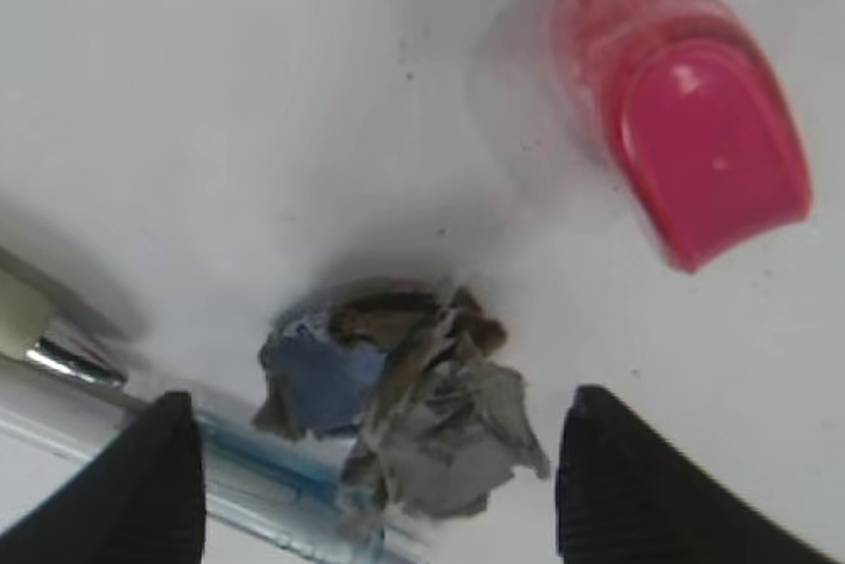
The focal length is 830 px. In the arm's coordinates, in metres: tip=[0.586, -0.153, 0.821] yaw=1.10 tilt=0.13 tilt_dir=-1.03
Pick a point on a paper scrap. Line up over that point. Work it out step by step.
Paper scrap: at (397, 397)
Where the gripper would land: (376, 412)
Gap right in the picture: about 0.003 m
Gap up in the picture: about 0.003 m
Picture right, in the arm's axes = (cos(yaw), sin(yaw)) = (cos(1.10), sin(1.10)) = (0.454, 0.891)
Picture up, in the arm's axes = (-sin(yaw), cos(yaw)) = (-0.891, 0.454)
Move = gap right * picture right + gap up * picture up = 0.003 * (0.454, 0.891) + 0.003 * (-0.891, 0.454) = (-0.001, 0.004) m
New position = tip + move = (0.586, -0.153) + (-0.001, 0.004) = (0.585, -0.149) m
Length of the move = sqrt((-0.001)^2 + 0.004^2) = 0.004 m
Lined up already (within 0.02 m)? 0.004 < 0.02, so yes
